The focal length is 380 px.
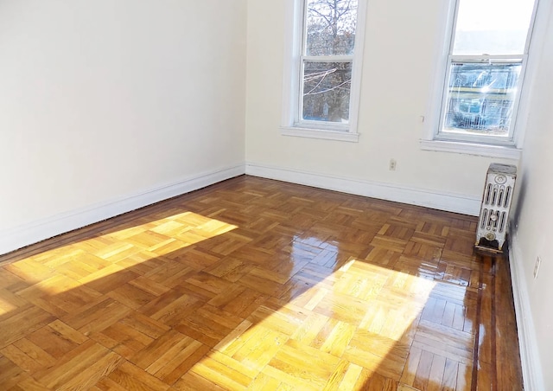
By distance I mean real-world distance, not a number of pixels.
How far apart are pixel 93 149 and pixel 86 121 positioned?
206 mm

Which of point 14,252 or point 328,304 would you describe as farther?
point 14,252

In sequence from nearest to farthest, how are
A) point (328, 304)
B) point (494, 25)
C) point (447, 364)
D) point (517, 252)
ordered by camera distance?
point (447, 364) < point (328, 304) < point (517, 252) < point (494, 25)

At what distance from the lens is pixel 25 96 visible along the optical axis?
235 centimetres

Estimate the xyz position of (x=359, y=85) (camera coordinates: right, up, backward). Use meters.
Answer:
(0.79, 1.05, -3.66)

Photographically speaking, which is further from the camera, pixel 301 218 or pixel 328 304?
pixel 301 218

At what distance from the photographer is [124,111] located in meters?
3.01

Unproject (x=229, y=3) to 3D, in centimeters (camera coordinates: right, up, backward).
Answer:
(-47, 192, -384)

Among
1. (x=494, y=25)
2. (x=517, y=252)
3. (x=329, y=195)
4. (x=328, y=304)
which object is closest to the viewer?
(x=328, y=304)

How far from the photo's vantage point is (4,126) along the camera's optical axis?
2277 millimetres

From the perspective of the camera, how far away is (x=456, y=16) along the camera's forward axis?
10.5 feet

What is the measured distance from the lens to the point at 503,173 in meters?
2.56

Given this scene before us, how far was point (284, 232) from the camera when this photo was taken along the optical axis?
114 inches

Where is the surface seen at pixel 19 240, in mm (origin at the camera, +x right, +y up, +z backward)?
(-1647, -291, -2451)

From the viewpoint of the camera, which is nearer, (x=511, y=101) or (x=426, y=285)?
(x=426, y=285)

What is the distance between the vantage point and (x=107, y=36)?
2.77 metres

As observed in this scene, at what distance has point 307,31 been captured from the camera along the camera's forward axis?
394 cm

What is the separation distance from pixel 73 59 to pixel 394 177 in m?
2.84

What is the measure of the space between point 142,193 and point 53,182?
79 cm

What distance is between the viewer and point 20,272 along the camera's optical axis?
85.4 inches

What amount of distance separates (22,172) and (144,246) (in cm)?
88

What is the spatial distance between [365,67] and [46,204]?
289 cm

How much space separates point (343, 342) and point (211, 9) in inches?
127
